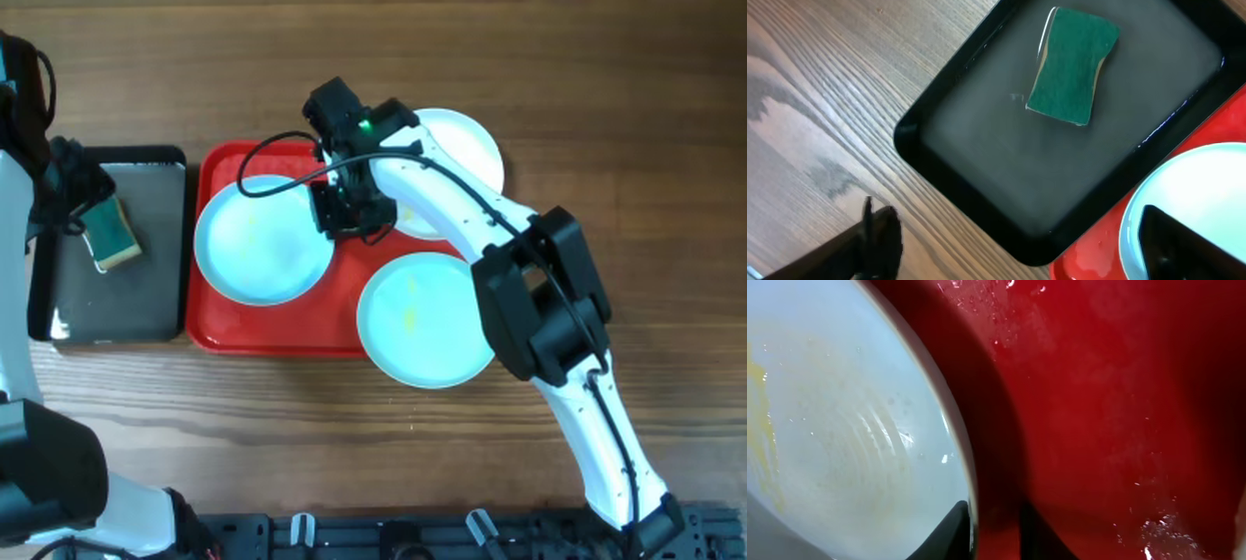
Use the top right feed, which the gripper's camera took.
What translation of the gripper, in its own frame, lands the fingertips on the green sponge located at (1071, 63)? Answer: right 4.3 cm, up 0.6 cm, forward 17.0 cm
